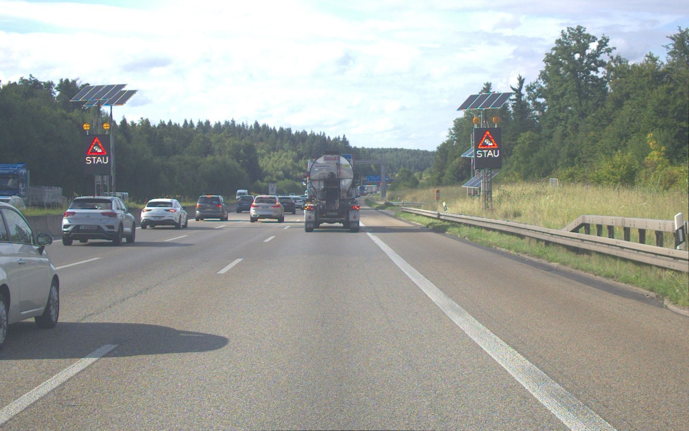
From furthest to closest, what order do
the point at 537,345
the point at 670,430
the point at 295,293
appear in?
the point at 295,293 → the point at 537,345 → the point at 670,430

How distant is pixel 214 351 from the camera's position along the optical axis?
41.9ft

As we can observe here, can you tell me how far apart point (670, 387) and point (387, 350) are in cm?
343

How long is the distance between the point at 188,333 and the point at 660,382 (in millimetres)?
5998

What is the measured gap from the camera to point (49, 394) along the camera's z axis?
966 cm

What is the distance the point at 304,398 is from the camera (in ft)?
31.9

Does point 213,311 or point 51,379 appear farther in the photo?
point 213,311

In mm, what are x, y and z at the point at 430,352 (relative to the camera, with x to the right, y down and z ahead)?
(911, 1445, 12682)

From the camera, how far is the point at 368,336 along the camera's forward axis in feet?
46.6

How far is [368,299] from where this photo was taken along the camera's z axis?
63.3 ft

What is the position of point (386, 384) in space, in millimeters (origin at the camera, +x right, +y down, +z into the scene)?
(376, 1458, 10434)

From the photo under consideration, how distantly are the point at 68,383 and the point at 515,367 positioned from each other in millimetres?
4055

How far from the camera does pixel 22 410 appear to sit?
906 centimetres

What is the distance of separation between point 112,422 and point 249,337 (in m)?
5.53

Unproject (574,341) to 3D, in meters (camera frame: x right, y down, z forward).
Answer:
(2.59, 1.44, 13.71)

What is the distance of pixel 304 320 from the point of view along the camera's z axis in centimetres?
1604

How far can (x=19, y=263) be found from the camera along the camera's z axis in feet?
41.1

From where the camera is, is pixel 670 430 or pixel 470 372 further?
pixel 470 372

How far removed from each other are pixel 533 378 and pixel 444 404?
5.71ft

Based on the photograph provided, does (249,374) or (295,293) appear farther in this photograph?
(295,293)

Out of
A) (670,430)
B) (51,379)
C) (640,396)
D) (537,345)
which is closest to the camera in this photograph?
(670,430)

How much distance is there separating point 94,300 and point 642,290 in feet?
30.0

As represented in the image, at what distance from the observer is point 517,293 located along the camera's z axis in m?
20.7
